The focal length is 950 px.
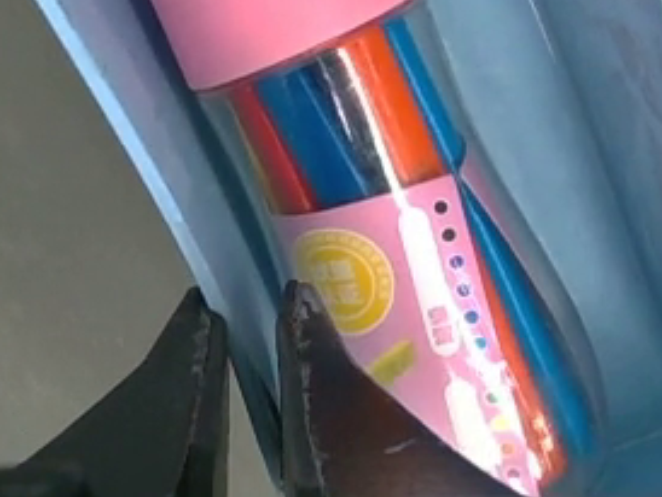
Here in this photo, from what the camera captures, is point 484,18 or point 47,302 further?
point 47,302

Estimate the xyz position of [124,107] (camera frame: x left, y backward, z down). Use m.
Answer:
(0.026, -0.116, -0.018)

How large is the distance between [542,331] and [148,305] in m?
0.085

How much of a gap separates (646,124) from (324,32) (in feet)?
0.169

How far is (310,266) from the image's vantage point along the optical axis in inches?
5.69

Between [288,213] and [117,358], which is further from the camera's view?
[117,358]

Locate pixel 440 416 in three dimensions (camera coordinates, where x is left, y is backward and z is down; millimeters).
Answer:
(-16, -148, 25)

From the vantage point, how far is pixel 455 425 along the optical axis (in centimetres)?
14.8

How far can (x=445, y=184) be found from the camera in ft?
0.463

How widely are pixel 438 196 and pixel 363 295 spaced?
0.061 feet

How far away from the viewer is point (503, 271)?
0.483 feet

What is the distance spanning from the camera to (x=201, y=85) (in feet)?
0.446

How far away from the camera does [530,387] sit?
15.1 cm

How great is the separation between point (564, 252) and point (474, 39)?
0.046m

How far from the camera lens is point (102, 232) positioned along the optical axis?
0.630 feet

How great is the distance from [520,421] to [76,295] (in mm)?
96

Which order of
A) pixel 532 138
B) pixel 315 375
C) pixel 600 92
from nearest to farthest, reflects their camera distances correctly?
1. pixel 315 375
2. pixel 600 92
3. pixel 532 138

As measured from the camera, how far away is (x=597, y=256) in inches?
7.50

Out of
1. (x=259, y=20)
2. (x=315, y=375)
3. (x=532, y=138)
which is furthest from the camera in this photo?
(x=532, y=138)

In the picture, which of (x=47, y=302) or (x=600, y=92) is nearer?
(x=600, y=92)

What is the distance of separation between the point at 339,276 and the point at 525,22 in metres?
0.065

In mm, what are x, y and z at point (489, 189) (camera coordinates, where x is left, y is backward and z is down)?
(-24, -149, -9)

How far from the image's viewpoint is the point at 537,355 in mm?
152
